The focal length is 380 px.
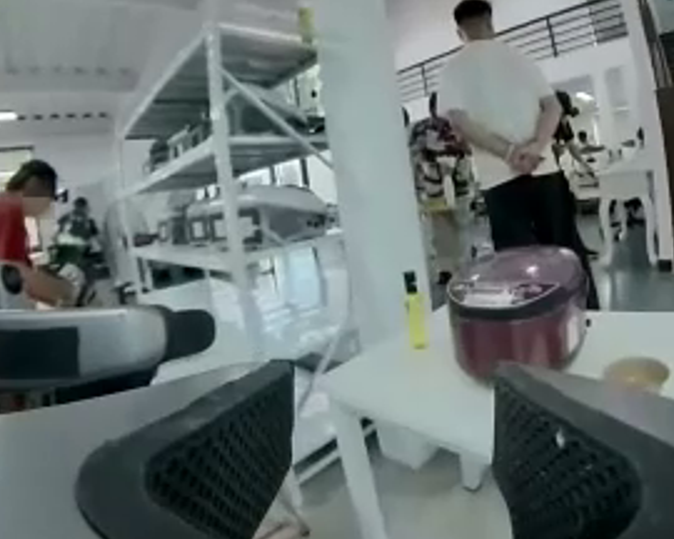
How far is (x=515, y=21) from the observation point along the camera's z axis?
223.83 inches

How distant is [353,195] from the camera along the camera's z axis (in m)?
1.424

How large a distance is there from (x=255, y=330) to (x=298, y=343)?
0.293 meters

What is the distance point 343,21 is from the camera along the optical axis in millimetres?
1247

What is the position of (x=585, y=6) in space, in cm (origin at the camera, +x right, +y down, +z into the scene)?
(436.7, -451.4, 468.3)

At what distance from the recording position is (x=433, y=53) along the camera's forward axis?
7127 millimetres

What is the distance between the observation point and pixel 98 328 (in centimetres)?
15.0

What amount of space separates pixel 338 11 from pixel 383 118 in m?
0.474

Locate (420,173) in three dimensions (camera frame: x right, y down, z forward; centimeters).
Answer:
(62.9, -71.5, 271.8)

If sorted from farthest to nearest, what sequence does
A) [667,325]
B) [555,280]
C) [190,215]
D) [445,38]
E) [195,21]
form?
[445,38], [195,21], [190,215], [667,325], [555,280]

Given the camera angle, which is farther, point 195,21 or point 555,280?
point 195,21

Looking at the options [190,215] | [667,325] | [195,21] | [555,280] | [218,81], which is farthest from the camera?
[195,21]

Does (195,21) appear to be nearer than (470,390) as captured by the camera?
No

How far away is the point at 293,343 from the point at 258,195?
0.622 meters

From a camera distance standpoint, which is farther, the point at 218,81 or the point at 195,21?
the point at 195,21

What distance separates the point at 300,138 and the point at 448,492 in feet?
4.953

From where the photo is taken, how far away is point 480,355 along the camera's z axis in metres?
0.672

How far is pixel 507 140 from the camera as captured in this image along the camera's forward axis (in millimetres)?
1342

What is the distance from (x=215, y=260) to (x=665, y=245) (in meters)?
2.824

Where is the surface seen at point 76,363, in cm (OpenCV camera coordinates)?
(-10.7, 4.2, 14.5)

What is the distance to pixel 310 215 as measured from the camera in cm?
158.1

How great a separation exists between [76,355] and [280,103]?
1.491 meters

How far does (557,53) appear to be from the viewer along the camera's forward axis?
17.273 feet
